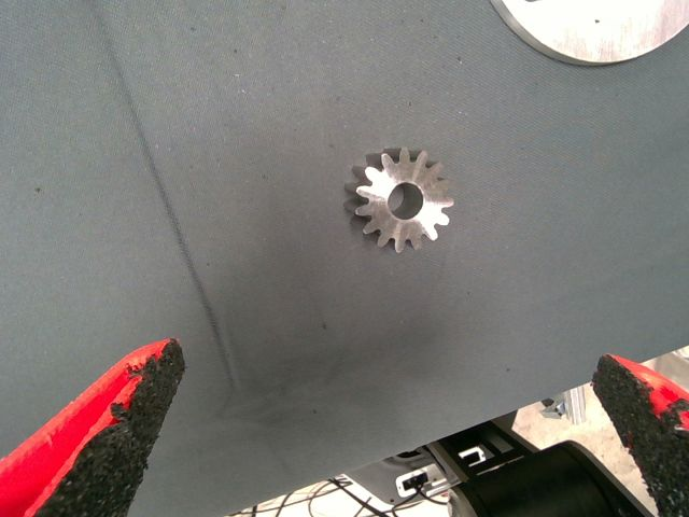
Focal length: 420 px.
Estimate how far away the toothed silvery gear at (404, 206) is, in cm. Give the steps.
Actual size: about 3.9 cm
Edge pixels: (388, 154), (417, 247)
Size in pixels = sqrt((417 - 388)^2 + (247 - 154)^2) = 97 px
Distance from the camera = focal length * actual size / size in pixels = 420 * 3.9 / 97 = 16.9 cm
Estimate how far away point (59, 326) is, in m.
0.166
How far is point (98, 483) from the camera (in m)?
0.067
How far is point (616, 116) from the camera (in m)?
0.200
